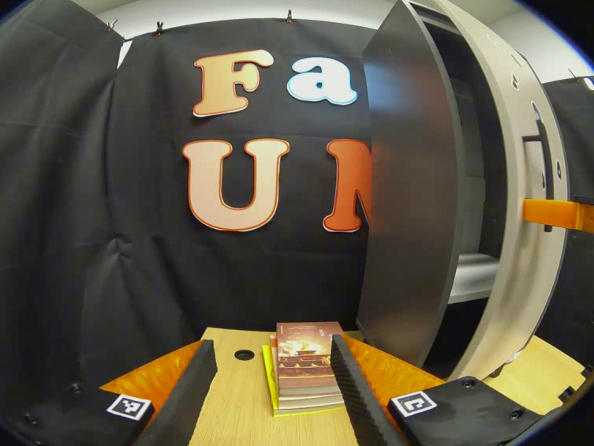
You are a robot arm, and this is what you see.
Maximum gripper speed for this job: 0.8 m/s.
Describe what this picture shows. A gripper with orange and black fingers faces a small stack of books on a light wooden surface, beside a tall open cabinet and a black cloth backdrop with large decorative letters.
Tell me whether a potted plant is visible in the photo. No, there is no potted plant visible.
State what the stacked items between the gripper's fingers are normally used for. Reading
How much farther from the viewer is point x=173, y=76 than the cabinet at x=409, y=201 in centimetres? Tell me briefly. Approximately 26.1 centimeters.
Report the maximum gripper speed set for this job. 0.8 m/s
